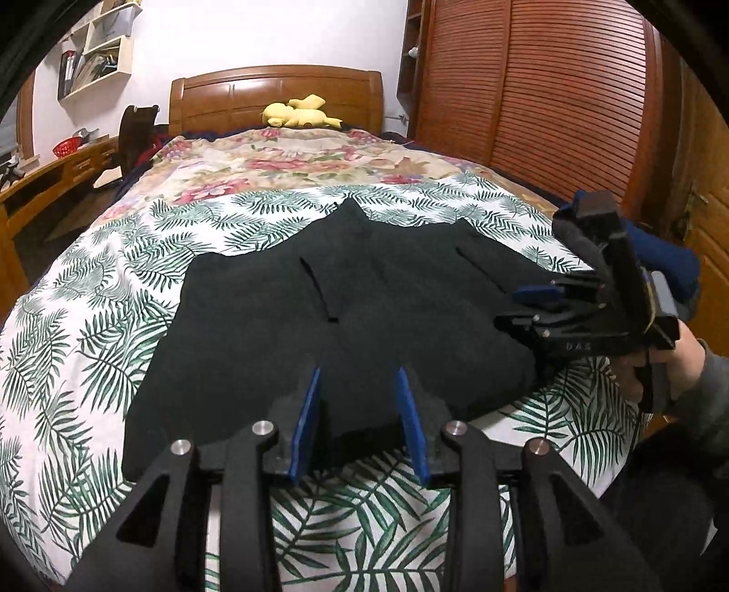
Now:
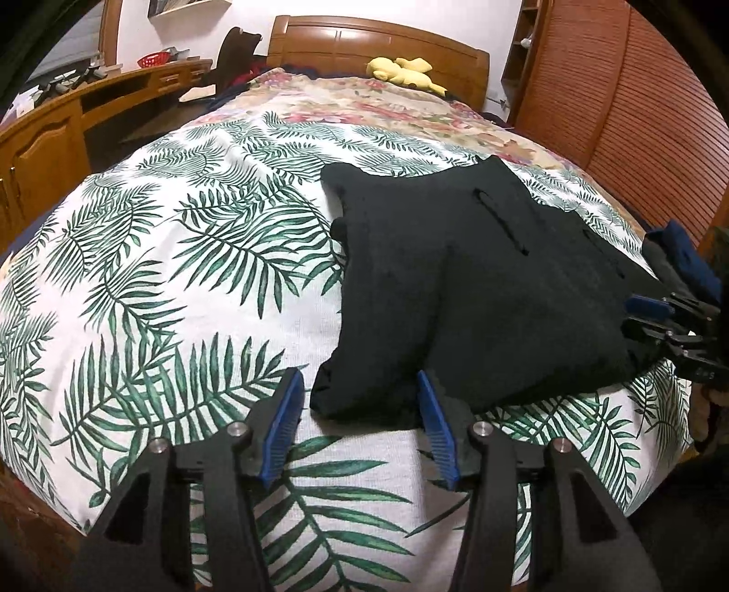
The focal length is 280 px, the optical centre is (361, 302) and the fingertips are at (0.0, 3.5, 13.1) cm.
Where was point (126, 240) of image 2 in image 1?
[50, 370]
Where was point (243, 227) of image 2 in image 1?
[122, 348]
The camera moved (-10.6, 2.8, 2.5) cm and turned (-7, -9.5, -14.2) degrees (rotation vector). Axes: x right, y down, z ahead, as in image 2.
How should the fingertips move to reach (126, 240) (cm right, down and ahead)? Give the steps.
In image 1: (50, 370)
Lens distortion: too large to triangulate
Depth ≈ 17.9 cm
Right of the camera ≈ -21.0 cm
Down from the camera ≈ -5.6 cm
From the fingertips = (right, down, depth) - fingertips = (-21.0, -5.6, 17.9) - (0.0, 3.5, 13.1) = (-21.0, -9.1, 4.8) cm
Between the fingers? no
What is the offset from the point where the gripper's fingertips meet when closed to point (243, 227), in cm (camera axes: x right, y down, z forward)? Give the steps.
In image 1: (122, 348)
Lens distortion: too large to triangulate
Depth ≈ 20.8 cm
Right of the camera ≈ -9.7 cm
Down from the camera ≈ -6.2 cm
From the fingertips = (right, down, depth) - fingertips = (-9.7, -6.2, 20.8) - (0.0, 3.5, 13.1) = (-9.7, -9.7, 7.7) cm
Between the fingers? no
